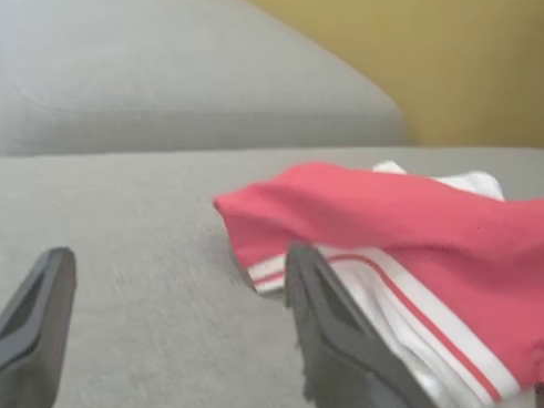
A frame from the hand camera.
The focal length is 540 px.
Q: Which sits further from the lens, point (9,406) or point (98,150)? Answer in a sentence.
A: Of point (98,150) and point (9,406), the more remote from the camera is point (98,150).
Q: How much distance separates the camera from point (272,192) in centimetres? Round it. Answer in a sentence.
A: Point (272,192) has a depth from the camera of 29 centimetres.
Q: Camera distance of point (376,134) in centimetres? Round it. Answer in a sentence.
A: From the look of it, point (376,134) is 77 centimetres from the camera.
Q: point (136,7) or point (165,61) nearer to camera
Answer in a sentence.
A: Of point (136,7) and point (165,61), the lower depth value goes to point (165,61).
Q: At what distance from the camera does point (96,27) appear in centimetres? Round it. Answer in a sentence.
A: Along the camera's viewing axis, point (96,27) is 74 centimetres out.
